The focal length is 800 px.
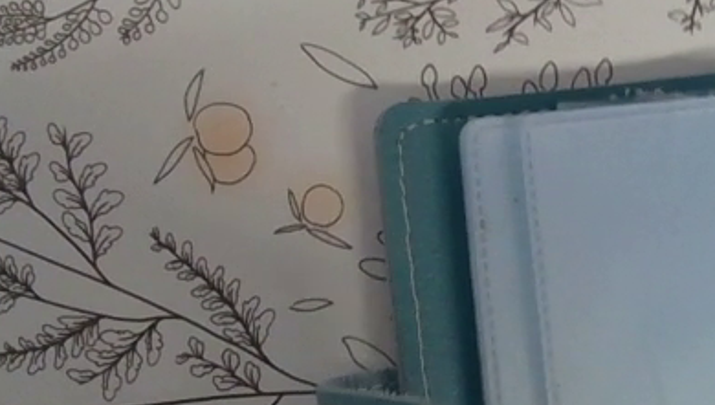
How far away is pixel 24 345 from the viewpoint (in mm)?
124

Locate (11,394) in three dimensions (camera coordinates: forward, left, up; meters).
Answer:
(0.124, 0.055, -0.030)

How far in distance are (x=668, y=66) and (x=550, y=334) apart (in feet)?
0.163

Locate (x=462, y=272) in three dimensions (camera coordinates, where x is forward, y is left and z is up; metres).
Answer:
(0.126, -0.016, -0.011)

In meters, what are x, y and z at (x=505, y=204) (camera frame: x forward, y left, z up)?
(0.125, -0.023, 0.000)

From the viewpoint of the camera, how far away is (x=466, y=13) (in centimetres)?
13.3

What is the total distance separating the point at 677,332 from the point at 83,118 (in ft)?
0.332

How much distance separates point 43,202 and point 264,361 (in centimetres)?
4.4

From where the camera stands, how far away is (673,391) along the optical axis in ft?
0.421

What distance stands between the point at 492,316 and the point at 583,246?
1.8cm

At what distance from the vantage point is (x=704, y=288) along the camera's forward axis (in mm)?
130

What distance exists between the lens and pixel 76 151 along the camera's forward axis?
0.414ft

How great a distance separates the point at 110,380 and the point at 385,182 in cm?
5.4

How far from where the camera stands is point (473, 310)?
125 millimetres

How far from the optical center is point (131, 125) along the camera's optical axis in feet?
0.417

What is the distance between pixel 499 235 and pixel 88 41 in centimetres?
7.3

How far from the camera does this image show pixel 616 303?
0.127 m

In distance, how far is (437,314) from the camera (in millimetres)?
125
